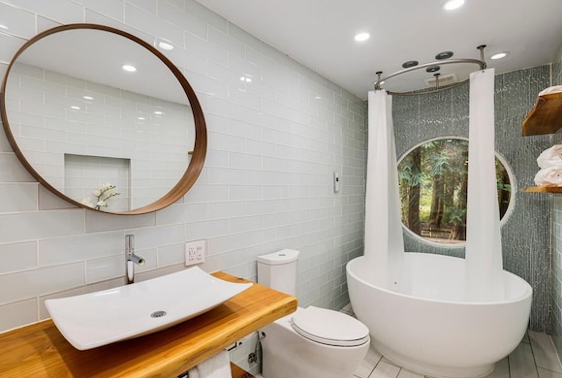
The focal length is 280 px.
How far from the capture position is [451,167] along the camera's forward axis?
125 inches

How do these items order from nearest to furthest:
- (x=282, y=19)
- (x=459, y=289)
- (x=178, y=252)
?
(x=178, y=252) → (x=282, y=19) → (x=459, y=289)

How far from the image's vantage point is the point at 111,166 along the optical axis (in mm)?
1369

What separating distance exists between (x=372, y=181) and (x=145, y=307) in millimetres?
2051

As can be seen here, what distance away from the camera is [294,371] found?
190 centimetres

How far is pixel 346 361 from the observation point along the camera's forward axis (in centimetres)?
166

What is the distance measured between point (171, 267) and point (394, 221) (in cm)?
209

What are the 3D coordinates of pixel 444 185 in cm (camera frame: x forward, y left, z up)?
(322, -186, 4)

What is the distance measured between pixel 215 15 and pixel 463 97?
2.66 meters

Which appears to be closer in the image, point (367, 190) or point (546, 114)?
point (546, 114)

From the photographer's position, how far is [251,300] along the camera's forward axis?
53.9 inches

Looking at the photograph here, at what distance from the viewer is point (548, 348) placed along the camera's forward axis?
2.40m

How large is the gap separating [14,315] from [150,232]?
1.96 feet

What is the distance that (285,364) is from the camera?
1.93 m

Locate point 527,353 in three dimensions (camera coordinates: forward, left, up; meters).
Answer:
(2.35, -2.08, -1.39)

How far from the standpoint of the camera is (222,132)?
1865 millimetres

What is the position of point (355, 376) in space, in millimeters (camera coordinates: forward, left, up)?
(2075, -554, -1401)

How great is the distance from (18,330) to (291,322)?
1.38 metres

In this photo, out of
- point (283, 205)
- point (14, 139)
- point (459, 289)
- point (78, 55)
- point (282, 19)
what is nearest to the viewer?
point (14, 139)

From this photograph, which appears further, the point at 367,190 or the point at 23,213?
the point at 367,190

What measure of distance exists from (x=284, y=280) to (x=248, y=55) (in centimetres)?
165

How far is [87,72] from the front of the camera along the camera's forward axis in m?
1.31

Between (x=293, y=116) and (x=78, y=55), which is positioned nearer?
(x=78, y=55)
